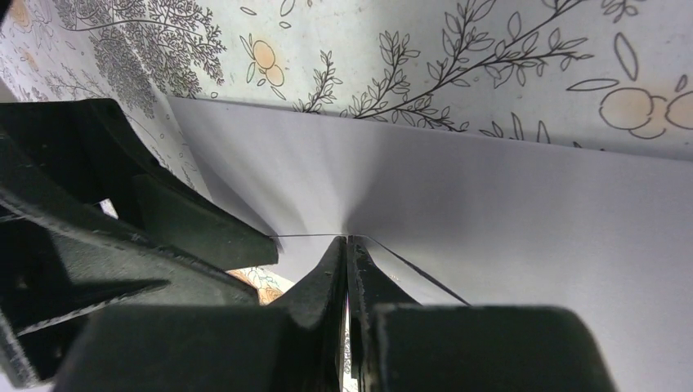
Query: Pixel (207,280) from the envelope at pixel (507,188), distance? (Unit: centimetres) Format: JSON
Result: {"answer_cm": 11.3}
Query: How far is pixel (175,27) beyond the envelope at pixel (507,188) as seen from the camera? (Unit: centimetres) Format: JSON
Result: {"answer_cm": 4.2}
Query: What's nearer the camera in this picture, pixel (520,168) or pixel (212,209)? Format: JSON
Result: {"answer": "pixel (520,168)"}
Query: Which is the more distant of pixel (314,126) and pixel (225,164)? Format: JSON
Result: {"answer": "pixel (225,164)"}
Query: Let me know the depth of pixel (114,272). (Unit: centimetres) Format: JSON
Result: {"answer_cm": 13.2}
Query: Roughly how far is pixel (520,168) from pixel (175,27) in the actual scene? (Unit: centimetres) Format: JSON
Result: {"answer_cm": 13.8}
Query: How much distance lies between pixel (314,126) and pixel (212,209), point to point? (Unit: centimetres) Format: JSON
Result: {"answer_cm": 8.3}
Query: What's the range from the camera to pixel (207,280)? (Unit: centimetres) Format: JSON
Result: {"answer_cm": 13.8}
